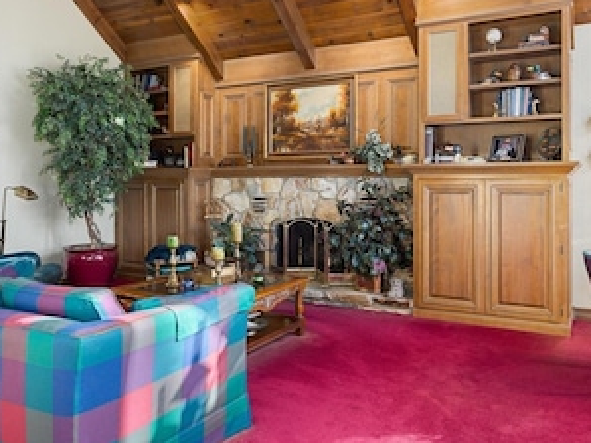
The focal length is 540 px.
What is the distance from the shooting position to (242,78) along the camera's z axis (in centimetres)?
673

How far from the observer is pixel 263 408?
3.17 metres

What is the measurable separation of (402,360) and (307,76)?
3.56 m

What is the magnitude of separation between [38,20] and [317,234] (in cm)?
403

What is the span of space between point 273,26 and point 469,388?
442 centimetres

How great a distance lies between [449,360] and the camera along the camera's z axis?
13.0 ft

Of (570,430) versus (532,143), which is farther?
(532,143)

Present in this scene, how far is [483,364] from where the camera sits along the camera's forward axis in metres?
3.87

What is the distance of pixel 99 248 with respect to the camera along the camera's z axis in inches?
252

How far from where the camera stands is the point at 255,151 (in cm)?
669

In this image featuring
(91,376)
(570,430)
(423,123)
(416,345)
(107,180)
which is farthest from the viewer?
(107,180)

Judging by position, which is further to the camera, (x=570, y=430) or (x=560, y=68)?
(x=560, y=68)

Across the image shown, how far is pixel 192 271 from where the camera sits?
441 cm

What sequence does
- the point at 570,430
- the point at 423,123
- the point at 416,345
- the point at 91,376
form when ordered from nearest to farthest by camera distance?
the point at 91,376, the point at 570,430, the point at 416,345, the point at 423,123

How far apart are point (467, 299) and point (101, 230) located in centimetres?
484

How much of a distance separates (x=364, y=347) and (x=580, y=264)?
94.0 inches

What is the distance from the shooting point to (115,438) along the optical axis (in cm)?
214

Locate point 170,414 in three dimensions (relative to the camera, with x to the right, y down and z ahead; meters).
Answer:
(-0.52, 0.80, 2.38)

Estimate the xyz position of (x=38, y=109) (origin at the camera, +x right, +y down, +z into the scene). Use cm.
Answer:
(-285, -126, 612)

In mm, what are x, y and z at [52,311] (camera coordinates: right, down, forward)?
(-945, 344, 2201)

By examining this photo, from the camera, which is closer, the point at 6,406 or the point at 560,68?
the point at 6,406

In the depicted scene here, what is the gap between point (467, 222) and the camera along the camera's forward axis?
16.1 feet

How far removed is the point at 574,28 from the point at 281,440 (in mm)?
4441
